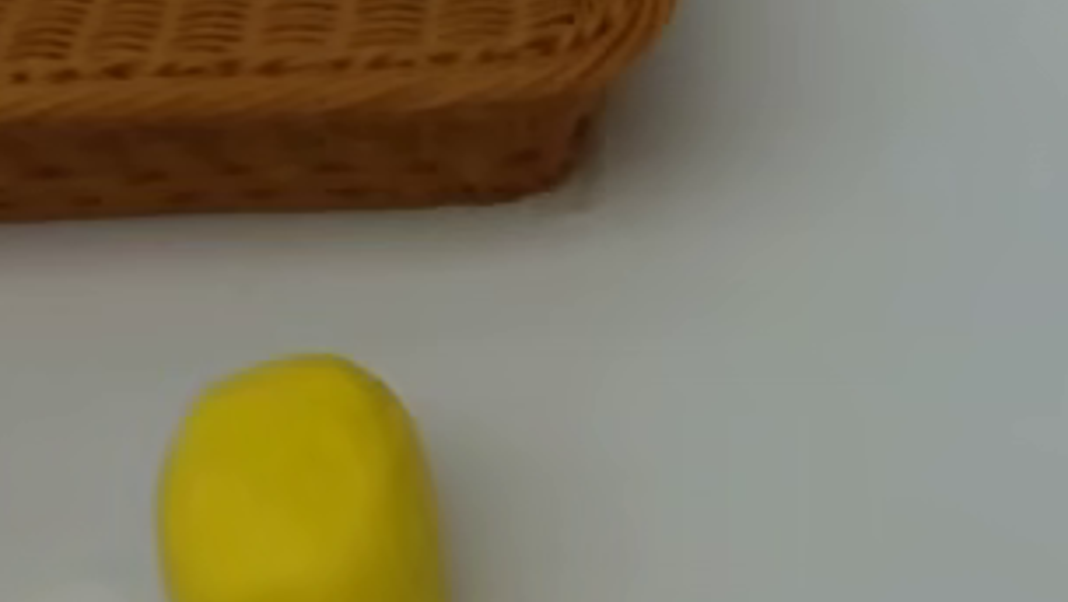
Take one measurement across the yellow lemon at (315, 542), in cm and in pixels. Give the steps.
Physical span ≈ 5.4 cm
Endpoints: (162, 568), (435, 523)
Apparent span = sqrt((435 - 162)^2 + (568 - 523)^2) = 277 px
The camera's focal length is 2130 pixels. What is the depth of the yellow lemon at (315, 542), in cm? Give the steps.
Distance from the camera = focal length * physical span / apparent span = 2130 * 5.4 / 277 = 41.5 cm
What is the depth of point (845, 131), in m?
0.556
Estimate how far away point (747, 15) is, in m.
0.590
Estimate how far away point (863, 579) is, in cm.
46.1
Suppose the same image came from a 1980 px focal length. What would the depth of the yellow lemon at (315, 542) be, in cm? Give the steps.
Distance from the camera = focal length * physical span / apparent span = 1980 * 5.4 / 277 = 38.6 cm
